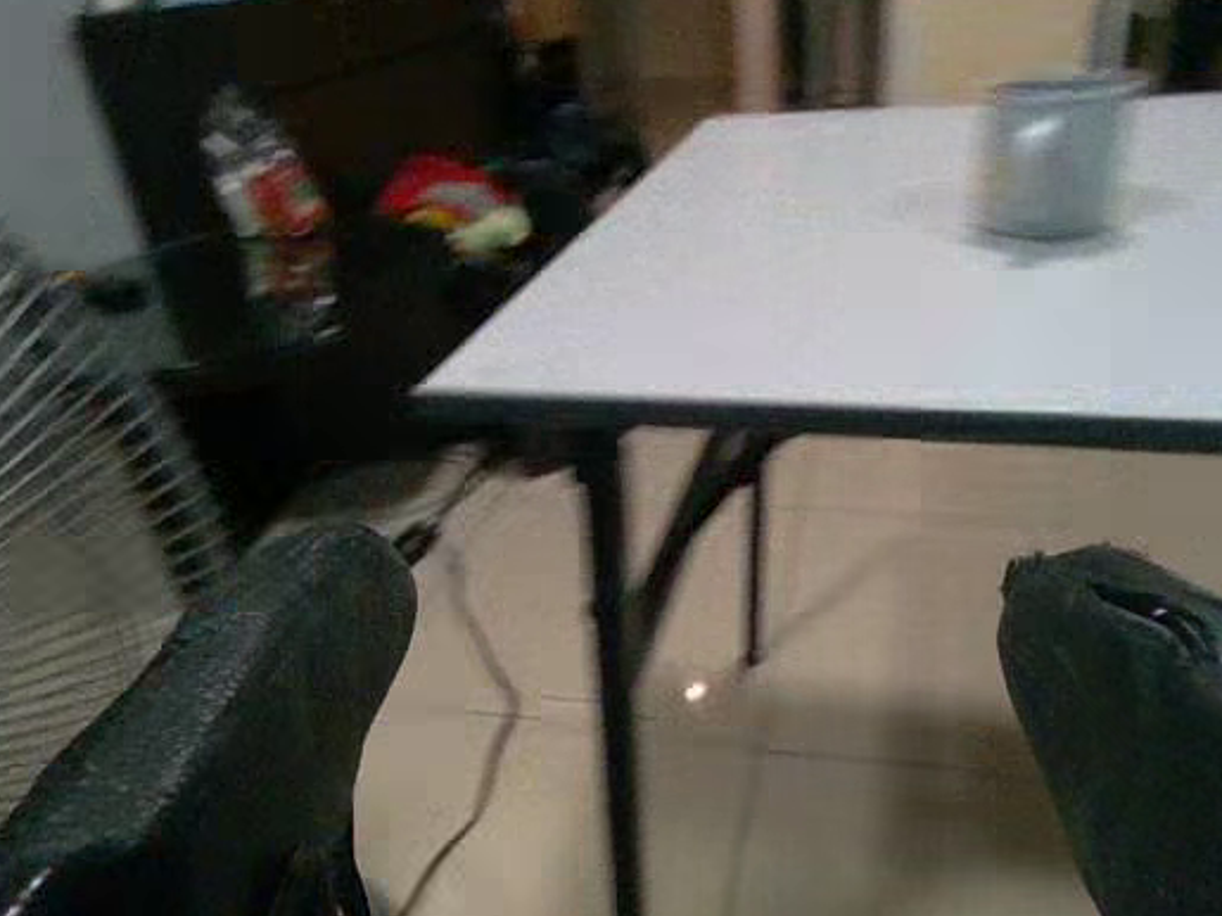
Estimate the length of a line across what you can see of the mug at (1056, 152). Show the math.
Physical size ≈ 7.3 cm
Edges: (985, 146), (1119, 159)
Apparent size = √((1119 − 985)² + (159 − 146)²) = 135 px
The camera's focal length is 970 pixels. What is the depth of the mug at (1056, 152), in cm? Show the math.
Depth = focal length × physical size / apparent size = 970 × 7.3 / 135 = 52.5 cm
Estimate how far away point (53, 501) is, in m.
0.317
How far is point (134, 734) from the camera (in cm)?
6.3
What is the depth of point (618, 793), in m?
0.655
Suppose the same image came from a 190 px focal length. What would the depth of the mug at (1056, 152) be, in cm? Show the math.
Depth = focal length × physical size / apparent size = 190 × 7.3 / 135 = 10.3 cm
